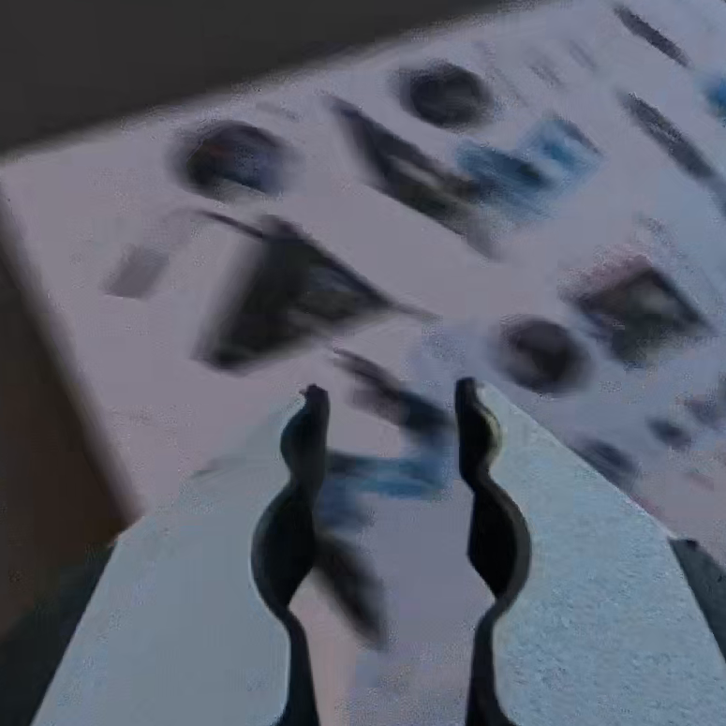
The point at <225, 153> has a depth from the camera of 26 centimeters.
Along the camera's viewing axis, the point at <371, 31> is 30 centimeters out.
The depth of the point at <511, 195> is 25 centimeters.
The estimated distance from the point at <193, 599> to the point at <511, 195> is 20 centimeters.
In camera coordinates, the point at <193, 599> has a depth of 8 centimeters.
